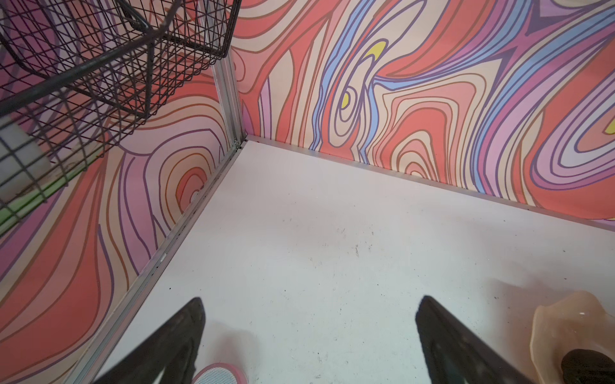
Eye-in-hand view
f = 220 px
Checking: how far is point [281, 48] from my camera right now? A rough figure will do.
About 0.43 metres

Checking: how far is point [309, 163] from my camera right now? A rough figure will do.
About 0.53 metres

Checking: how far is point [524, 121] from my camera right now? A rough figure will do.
About 0.42 metres

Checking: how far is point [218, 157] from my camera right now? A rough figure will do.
About 0.55 metres

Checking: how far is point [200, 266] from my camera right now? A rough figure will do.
About 0.36 metres

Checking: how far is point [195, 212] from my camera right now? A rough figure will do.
About 0.47 metres

